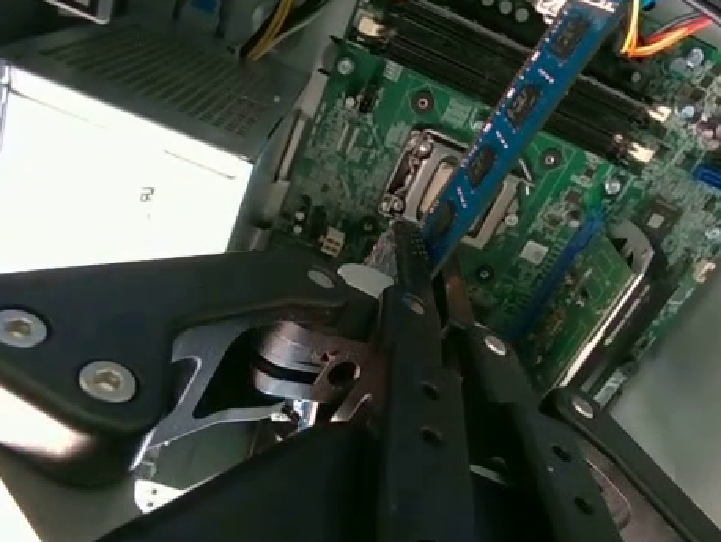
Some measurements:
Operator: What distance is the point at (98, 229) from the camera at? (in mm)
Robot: 212 mm or so.
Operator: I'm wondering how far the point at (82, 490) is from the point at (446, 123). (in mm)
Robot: 289 mm or so.
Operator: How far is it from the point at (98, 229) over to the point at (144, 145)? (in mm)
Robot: 35 mm
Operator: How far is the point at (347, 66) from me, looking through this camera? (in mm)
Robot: Approximately 320 mm.
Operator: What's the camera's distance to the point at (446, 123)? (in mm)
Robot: It's about 331 mm away.
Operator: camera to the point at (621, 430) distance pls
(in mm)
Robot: Estimated at 117 mm.
